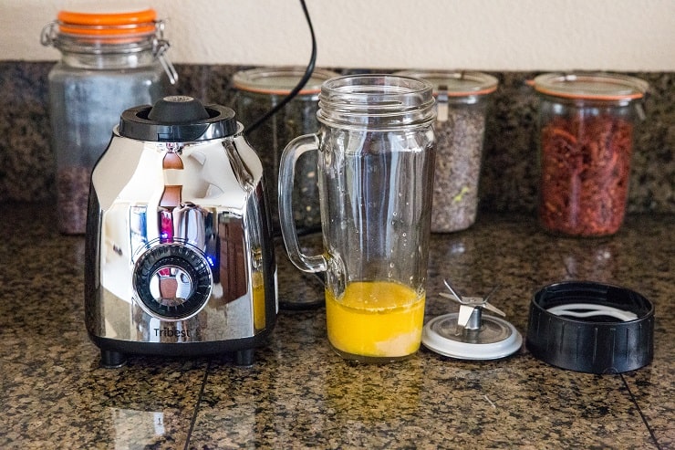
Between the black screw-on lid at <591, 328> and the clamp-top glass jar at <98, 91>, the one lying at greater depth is the clamp-top glass jar.
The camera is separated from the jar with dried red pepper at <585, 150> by 1263 mm.
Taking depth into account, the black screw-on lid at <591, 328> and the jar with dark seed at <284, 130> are 384 mm apart.
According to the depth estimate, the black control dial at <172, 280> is 1003 mm from the camera.
